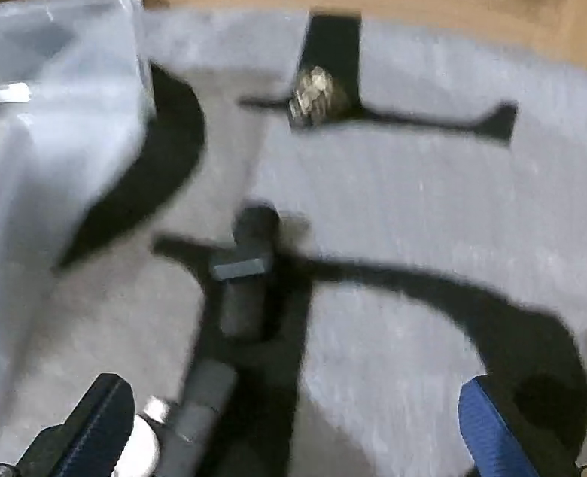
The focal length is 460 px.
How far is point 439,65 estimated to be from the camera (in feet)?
0.975

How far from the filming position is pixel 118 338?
164 mm

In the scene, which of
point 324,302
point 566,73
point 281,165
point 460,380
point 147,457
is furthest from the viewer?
point 566,73

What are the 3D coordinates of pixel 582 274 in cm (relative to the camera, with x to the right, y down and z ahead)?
(13.5, 1.5, 18.6)

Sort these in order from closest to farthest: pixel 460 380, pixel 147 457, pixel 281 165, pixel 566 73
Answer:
pixel 147 457, pixel 460 380, pixel 281 165, pixel 566 73

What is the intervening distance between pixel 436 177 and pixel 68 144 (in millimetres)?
203

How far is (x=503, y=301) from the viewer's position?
17.8 centimetres

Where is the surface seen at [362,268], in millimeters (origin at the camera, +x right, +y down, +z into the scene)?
(28, 12, 189)

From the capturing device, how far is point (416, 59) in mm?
302

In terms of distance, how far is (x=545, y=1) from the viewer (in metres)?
0.331

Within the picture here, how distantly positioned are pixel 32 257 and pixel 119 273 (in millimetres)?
45

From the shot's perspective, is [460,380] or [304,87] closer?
[460,380]

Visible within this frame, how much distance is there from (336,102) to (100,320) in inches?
6.34

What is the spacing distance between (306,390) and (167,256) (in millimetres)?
82

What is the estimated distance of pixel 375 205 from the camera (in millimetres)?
214

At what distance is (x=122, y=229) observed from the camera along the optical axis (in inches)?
7.87

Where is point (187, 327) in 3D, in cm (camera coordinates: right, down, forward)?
(-4.0, 3.3, 16.8)

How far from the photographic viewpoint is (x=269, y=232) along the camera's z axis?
7.18 inches

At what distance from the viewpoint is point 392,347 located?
0.164 metres

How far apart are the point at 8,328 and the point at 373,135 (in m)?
0.204

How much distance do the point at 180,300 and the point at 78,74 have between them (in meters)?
0.165

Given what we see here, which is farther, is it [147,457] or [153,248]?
[153,248]
